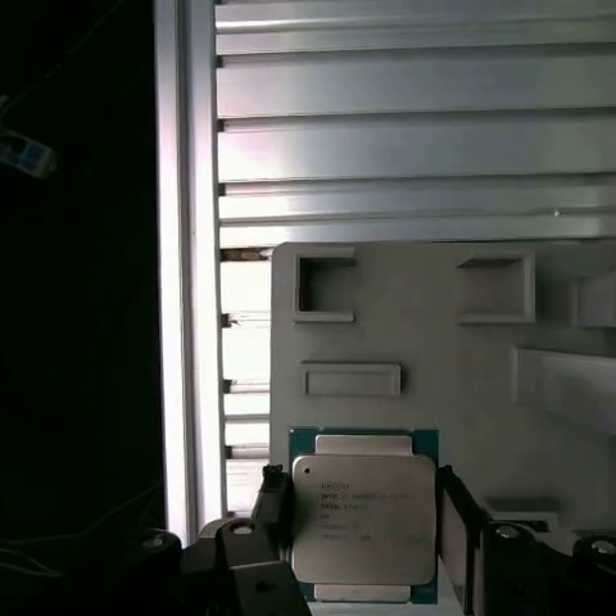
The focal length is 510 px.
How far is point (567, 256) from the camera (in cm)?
29.9
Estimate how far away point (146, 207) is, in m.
1.145
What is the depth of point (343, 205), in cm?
30.7
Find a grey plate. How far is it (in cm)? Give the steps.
Pixel: (365, 507)
Edges: (295, 519), (434, 519)
Span in pixels = 434 - 295 = 139 px
Physical span ~ 4.1 cm
Depth = focal length * physical span / span in pixels = 510 * 4.1 / 139 = 15.0 cm
